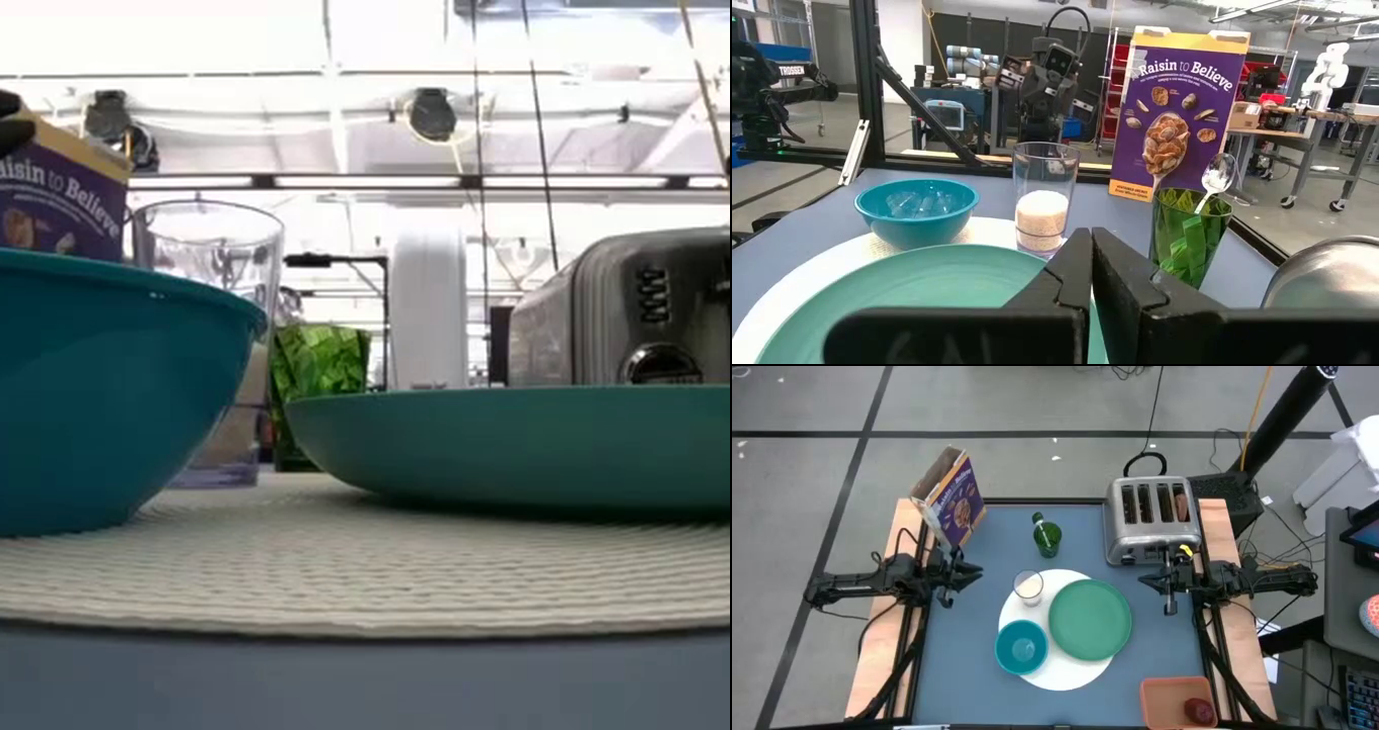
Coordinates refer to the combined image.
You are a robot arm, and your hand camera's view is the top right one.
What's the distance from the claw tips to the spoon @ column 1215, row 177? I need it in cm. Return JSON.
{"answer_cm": 34.0}

